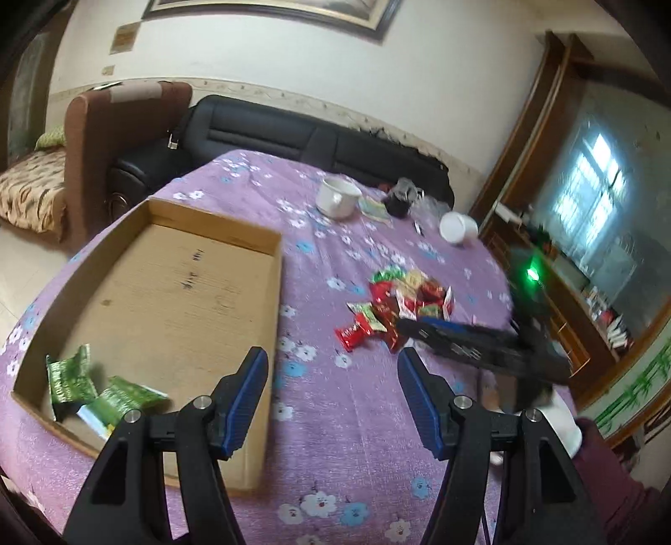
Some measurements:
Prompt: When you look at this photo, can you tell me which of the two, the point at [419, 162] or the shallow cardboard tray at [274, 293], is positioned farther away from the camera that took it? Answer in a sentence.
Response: When the point at [419, 162] and the shallow cardboard tray at [274, 293] are compared by camera distance, the farther is the point at [419, 162].

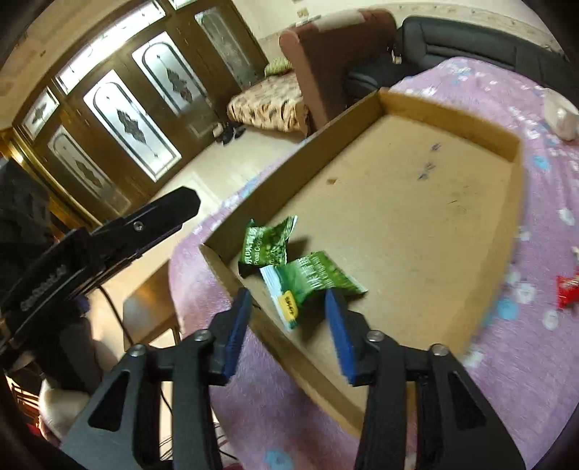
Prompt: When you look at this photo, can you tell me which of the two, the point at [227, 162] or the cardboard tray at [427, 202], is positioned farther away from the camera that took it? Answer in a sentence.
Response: When the point at [227, 162] and the cardboard tray at [427, 202] are compared by camera distance, the farther is the point at [227, 162].

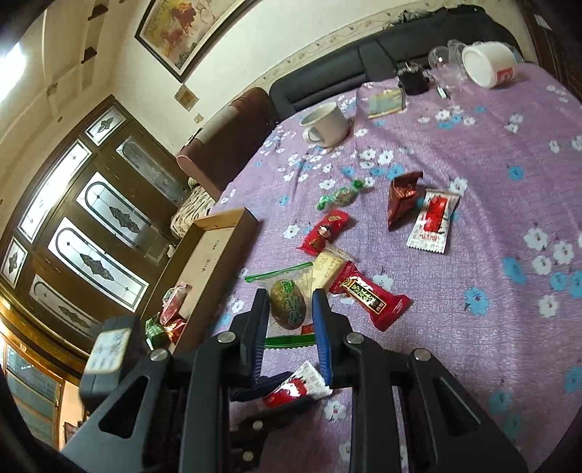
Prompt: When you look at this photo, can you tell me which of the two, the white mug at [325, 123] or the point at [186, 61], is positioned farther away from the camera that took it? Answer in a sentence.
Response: When the white mug at [325, 123] and the point at [186, 61] are compared by camera distance, the farther is the point at [186, 61].

